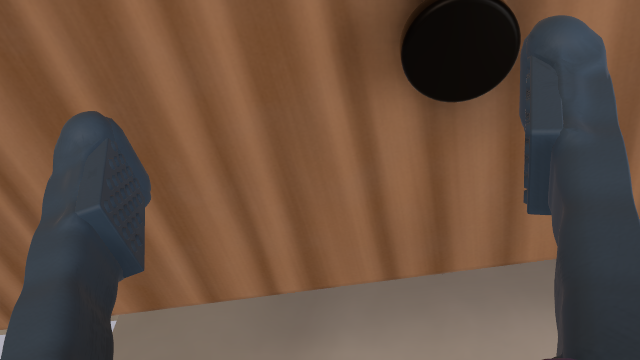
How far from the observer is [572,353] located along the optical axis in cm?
6.3

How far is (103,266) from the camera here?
10.7 centimetres

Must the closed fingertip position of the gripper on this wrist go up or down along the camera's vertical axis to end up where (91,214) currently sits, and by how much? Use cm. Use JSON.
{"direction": "down", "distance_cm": 2.5}

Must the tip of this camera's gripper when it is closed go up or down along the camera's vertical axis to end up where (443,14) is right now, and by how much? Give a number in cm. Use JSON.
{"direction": "up", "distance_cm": 6.2}

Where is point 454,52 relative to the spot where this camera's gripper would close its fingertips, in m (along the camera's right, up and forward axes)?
(0.069, 0.047, 0.123)

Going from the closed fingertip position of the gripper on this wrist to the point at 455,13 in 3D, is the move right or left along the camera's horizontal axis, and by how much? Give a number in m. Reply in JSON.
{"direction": "right", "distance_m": 0.066}

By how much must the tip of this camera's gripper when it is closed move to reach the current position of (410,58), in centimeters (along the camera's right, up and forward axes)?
(4.7, 4.4, 12.5)

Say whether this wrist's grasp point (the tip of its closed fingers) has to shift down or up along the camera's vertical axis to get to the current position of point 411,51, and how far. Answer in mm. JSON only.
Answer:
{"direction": "up", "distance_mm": 47}

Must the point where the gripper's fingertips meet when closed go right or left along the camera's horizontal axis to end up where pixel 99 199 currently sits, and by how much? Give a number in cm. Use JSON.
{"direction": "left", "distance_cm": 4.5}

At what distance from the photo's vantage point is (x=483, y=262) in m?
0.410

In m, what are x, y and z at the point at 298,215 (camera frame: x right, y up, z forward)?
(-0.016, -0.026, 0.381)

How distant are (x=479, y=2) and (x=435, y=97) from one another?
53mm

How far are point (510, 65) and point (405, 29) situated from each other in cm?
5.7

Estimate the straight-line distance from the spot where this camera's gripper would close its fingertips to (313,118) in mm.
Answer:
193

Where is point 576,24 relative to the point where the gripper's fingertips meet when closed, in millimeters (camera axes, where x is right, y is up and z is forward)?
(55, 15, -26)

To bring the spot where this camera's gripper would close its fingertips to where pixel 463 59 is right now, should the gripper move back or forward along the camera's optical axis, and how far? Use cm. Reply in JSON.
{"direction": "forward", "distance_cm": 12.5}

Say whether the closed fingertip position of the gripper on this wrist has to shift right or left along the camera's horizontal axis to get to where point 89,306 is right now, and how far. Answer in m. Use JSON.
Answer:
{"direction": "left", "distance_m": 0.042}

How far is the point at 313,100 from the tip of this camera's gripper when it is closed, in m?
0.186

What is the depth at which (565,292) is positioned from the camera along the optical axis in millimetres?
70

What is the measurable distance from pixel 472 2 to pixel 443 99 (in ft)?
0.174
